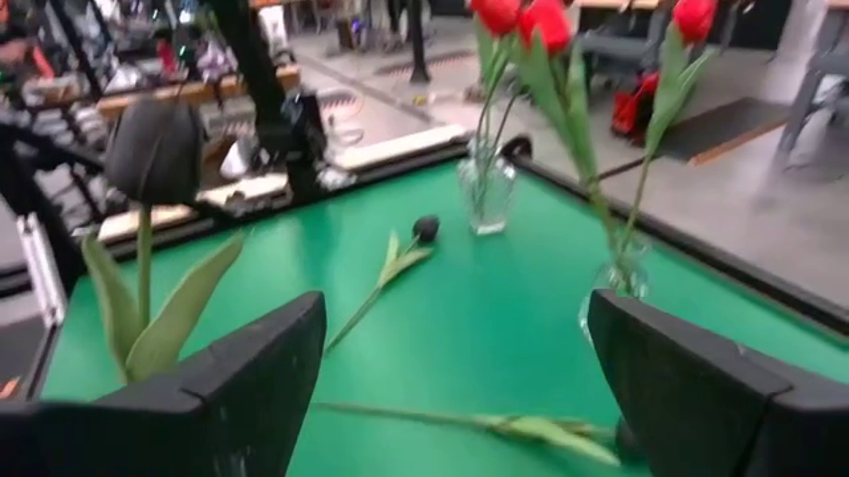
Input: A card covers exactly one half of the image, left or right. Which half must it be if the dark bud at (154, 150) is hidden? Answer in JSON.
Output: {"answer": "left"}
Input: Which image half, right or left, should the arm drop a lid in so it is on the other side from the leaf at (120, 310)? Answer in JSON.
Output: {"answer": "right"}
Input: Looking through the wrist camera, on which side of the gripper would you find the dark bud at (154, 150): right or left? Answer in JSON.
Output: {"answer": "left"}
